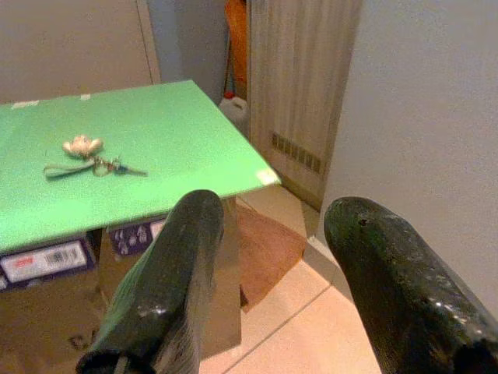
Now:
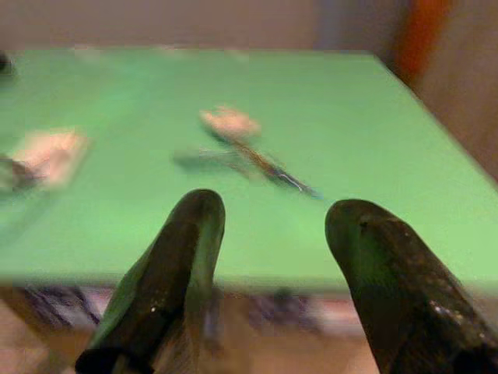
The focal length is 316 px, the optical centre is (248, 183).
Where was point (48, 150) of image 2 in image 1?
out of view
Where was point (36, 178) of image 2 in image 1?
out of view
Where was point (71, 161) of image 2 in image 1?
out of view
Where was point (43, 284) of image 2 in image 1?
out of view
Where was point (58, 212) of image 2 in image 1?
out of view
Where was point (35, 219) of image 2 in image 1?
out of view
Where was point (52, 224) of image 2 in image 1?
out of view
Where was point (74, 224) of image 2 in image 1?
out of view
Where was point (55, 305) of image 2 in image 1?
out of view
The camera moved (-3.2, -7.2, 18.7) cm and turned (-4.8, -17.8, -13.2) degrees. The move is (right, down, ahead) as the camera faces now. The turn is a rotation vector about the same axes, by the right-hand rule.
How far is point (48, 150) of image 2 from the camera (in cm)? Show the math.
In image 1: out of view, so can't triangulate
Estimated depth ~ 31.2 cm
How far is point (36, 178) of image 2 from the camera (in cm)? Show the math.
In image 1: out of view, so can't triangulate
Estimated depth ~ 27.6 cm
